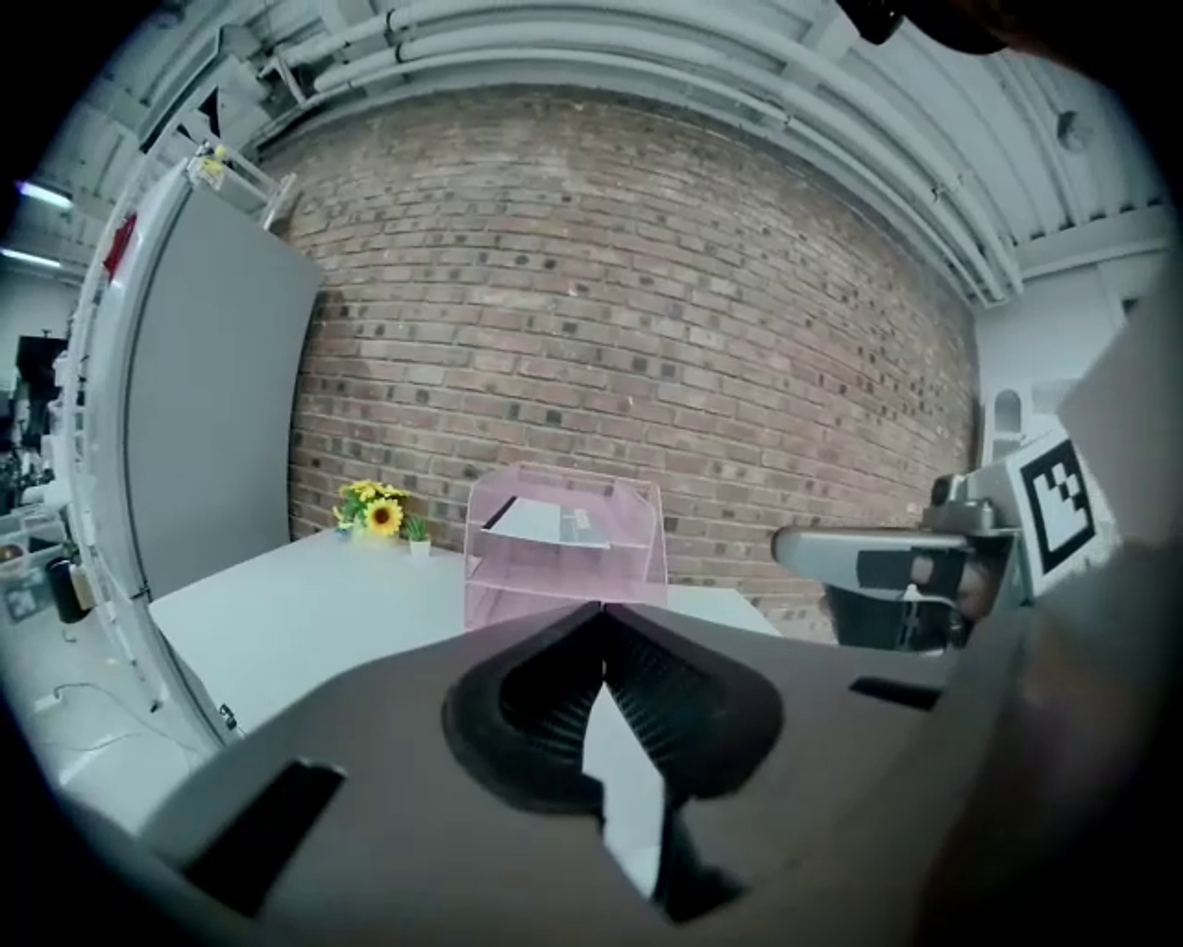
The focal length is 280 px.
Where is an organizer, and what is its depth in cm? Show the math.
Position in the image: (564, 565)
Edge pixels: (465, 548), (662, 535)
Size in the image = sqrt((662 - 465)^2 + (548 - 535)^2) = 197 px
Physical size: about 24.7 cm
Distance from the camera = focal length * physical size / size in the image = 280 * 24.7 / 197 = 35.1 cm
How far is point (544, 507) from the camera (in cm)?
43.4
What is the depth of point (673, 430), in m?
0.709
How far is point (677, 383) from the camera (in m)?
0.697
